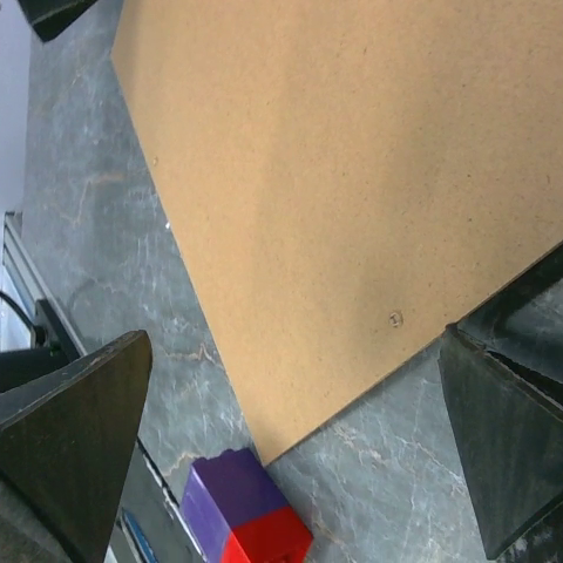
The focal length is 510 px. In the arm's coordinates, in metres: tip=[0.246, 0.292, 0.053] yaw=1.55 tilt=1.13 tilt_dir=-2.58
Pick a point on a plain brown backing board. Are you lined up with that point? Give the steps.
Plain brown backing board: pixel (389, 141)
Going straight down, the gripper lands at: (373, 330)
Offset right in the image ≈ 0.011 m
Offset up in the image ≈ 0.060 m
Image right, in the arm's axes = (cos(yaw), sin(yaw)) = (cos(1.55), sin(1.55)) = (0.021, 1.000)
Image up, in the arm's axes = (-sin(yaw), cos(yaw)) = (-1.000, 0.021)
Move = offset right · image right + offset up · image up = 0.011 · (0.021, 1.000) + 0.060 · (-1.000, 0.021) = (-0.060, 0.012) m
Target = tip + move = (0.246, 0.292) + (-0.060, 0.012) = (0.186, 0.304) m
Length of the move = √((-0.060)² + 0.012²) = 0.061 m
Lined up (within 0.02 m)? 0.061 ≥ 0.02, so no
